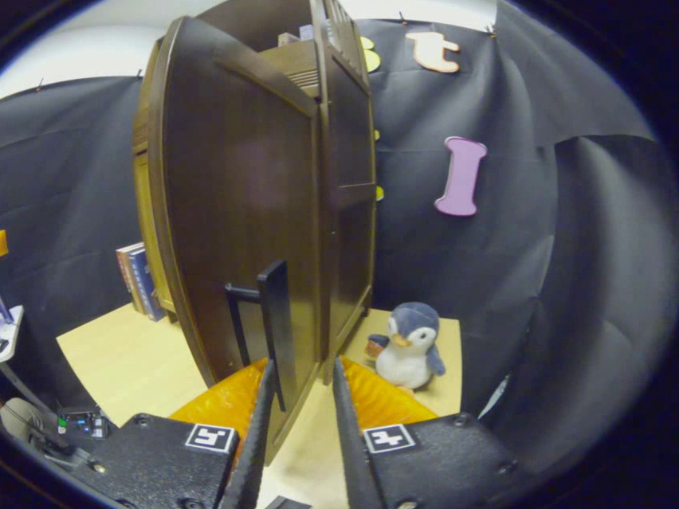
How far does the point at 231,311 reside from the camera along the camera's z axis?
14.7 centimetres

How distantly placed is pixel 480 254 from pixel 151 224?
1035mm

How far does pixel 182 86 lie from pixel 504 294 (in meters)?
1.03

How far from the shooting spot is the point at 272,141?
0.19 m

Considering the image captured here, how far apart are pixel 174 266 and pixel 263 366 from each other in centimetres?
7.9

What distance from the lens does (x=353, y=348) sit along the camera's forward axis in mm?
616

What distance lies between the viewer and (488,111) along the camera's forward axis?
2.081ft

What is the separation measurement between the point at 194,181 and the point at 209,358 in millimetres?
116

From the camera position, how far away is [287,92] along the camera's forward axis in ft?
0.65

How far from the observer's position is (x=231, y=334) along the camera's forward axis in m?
0.15

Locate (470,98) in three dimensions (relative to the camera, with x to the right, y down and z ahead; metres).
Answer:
(0.488, -0.615, 0.637)

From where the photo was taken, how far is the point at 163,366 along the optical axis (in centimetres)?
47.9

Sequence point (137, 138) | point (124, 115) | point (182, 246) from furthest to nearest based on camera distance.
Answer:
1. point (124, 115)
2. point (137, 138)
3. point (182, 246)

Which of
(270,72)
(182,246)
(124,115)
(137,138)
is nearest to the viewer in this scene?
(182,246)

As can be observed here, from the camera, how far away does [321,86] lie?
0.949ft

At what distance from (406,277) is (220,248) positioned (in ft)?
2.82

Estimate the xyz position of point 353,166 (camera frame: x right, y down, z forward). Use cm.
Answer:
(3.1, -18.9, 45.4)

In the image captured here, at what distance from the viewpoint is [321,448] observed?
322mm

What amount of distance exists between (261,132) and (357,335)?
2.085ft

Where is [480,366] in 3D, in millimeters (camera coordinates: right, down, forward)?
(641, 537, 881)

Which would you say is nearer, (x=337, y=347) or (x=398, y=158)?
(x=337, y=347)

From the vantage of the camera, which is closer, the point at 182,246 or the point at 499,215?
the point at 182,246

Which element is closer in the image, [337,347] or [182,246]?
[182,246]
